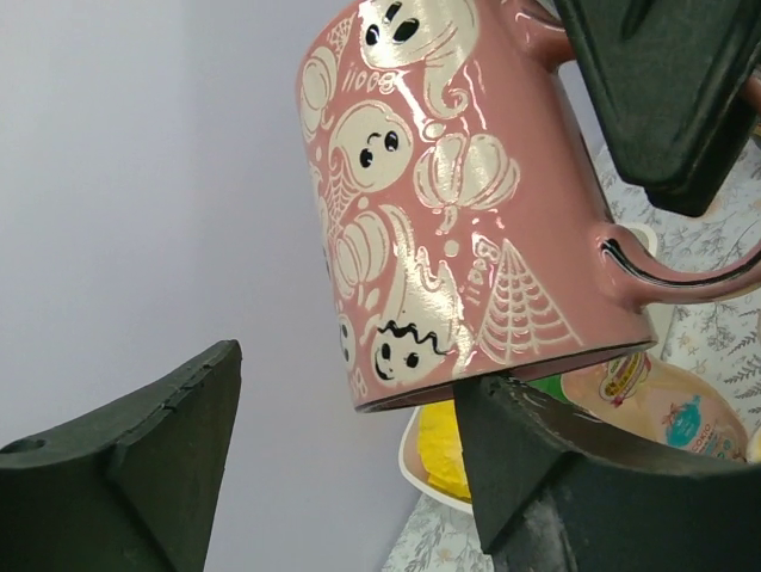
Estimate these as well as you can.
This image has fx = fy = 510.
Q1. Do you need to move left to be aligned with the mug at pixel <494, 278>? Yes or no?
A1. no

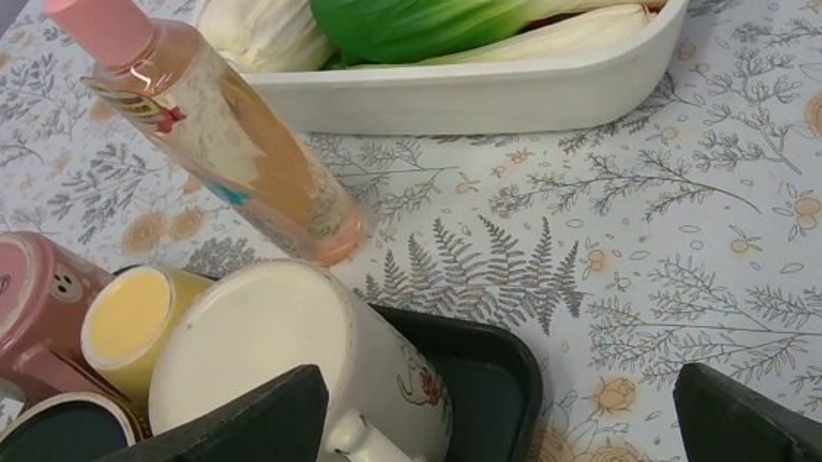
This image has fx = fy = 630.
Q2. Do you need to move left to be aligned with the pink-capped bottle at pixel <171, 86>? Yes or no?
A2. yes

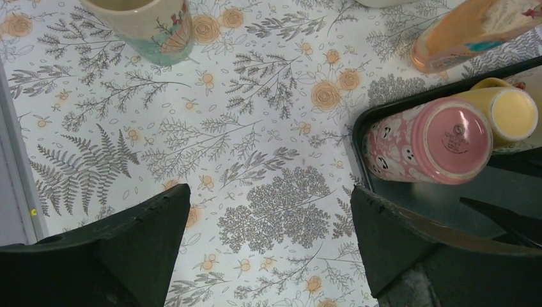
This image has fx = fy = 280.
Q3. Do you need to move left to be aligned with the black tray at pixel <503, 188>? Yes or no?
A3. no

